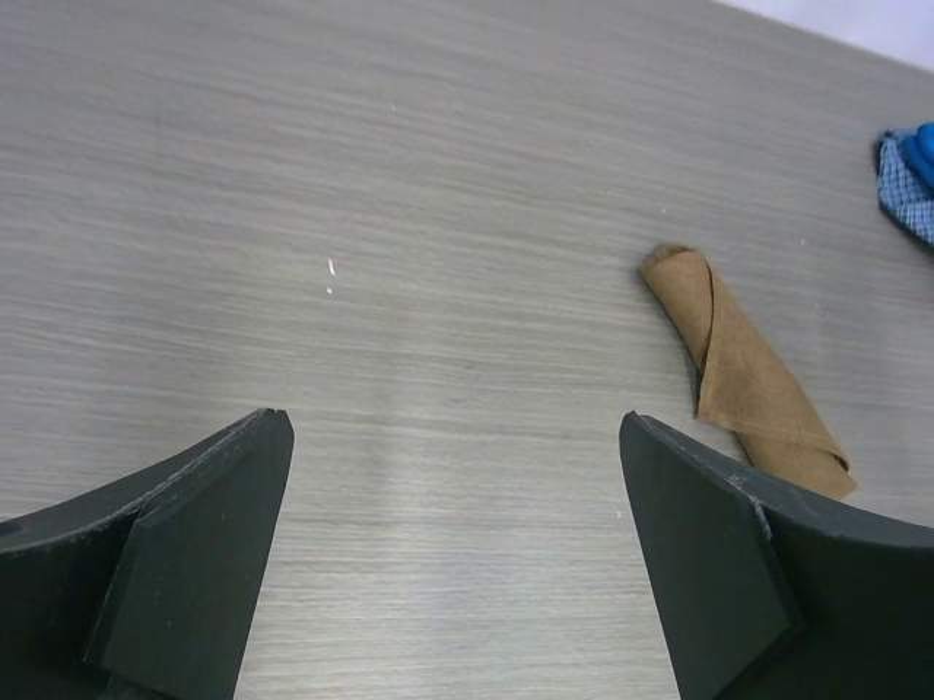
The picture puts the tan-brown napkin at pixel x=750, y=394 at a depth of 17.3 inches.
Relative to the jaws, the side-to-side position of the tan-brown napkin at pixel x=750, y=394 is 8.8 inches to the right.
